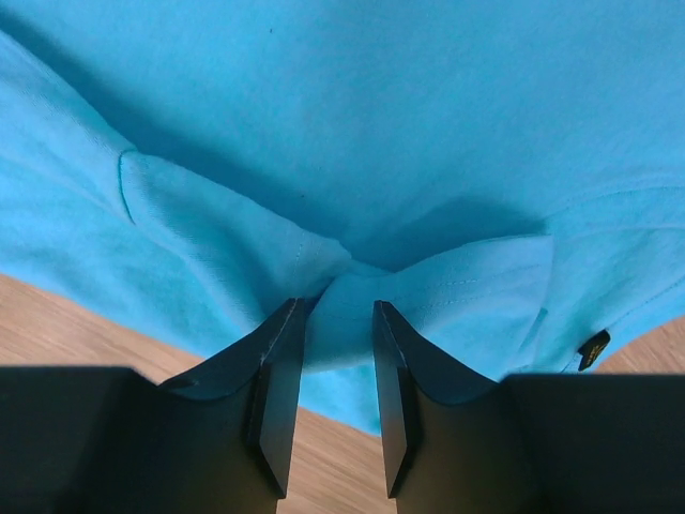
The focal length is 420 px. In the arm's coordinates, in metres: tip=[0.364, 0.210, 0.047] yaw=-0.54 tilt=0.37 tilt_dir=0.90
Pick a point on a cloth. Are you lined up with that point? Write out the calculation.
Cloth: at (467, 163)
Spot straight below the gripper: (335, 287)
Offset right in the image ≈ 0.048 m
Offset up in the image ≈ 0.044 m
Image right, in the arm's axes = (cos(yaw), sin(yaw)) = (cos(-0.54), sin(-0.54)) = (0.858, -0.514)
Image up, in the arm's axes = (-sin(yaw), cos(yaw)) = (0.514, 0.858)
Move = offset right × image right + offset up × image up = 0.048 × (0.858, -0.514) + 0.044 × (0.514, 0.858) = (0.064, 0.013) m
Goal = tip + move = (0.364, 0.210) + (0.064, 0.013) = (0.428, 0.223) m
Distance to move = √(0.064² + 0.013²) = 0.065 m
Lined up (within 0.02 m)? 0.065 ≥ 0.02, so no
